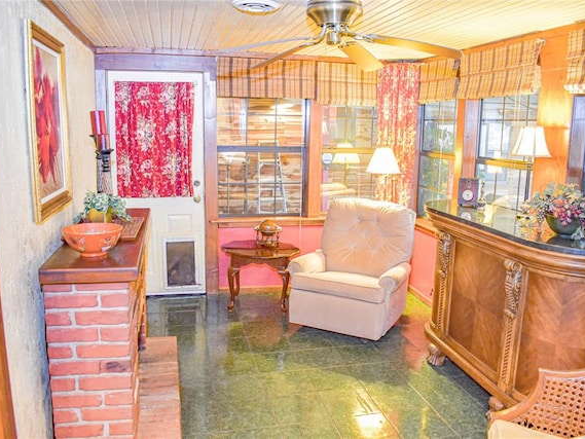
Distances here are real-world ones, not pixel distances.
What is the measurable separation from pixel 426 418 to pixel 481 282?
869 millimetres

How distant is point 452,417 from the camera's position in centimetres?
309

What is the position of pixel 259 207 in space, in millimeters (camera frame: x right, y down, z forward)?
(-327, -123, 5376)

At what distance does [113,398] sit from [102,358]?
179mm

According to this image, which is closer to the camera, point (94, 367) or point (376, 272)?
point (94, 367)

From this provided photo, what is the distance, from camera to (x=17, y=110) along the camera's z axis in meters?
2.12

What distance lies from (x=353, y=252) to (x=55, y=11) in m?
2.78

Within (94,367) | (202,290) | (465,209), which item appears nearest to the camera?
(94,367)

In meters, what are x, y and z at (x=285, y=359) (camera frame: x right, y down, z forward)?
(-0.05, 0.99, 3.82)

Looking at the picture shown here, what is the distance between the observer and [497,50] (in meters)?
3.95

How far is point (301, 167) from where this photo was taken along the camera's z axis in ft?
17.5

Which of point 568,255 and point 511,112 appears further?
point 511,112

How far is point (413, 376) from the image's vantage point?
11.8 ft

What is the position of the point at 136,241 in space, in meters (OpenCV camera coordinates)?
(-0.79, 0.11, 2.75)

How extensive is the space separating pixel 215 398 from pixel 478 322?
1668mm

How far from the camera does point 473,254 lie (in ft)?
10.9

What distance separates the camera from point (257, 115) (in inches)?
204

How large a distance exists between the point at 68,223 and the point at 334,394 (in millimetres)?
1866

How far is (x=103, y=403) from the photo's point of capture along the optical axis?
7.36 feet

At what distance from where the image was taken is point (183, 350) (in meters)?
3.95

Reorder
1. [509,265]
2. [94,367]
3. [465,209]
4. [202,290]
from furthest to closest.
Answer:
1. [202,290]
2. [465,209]
3. [509,265]
4. [94,367]

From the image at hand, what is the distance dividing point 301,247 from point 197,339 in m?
1.61

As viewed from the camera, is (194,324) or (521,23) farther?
(194,324)
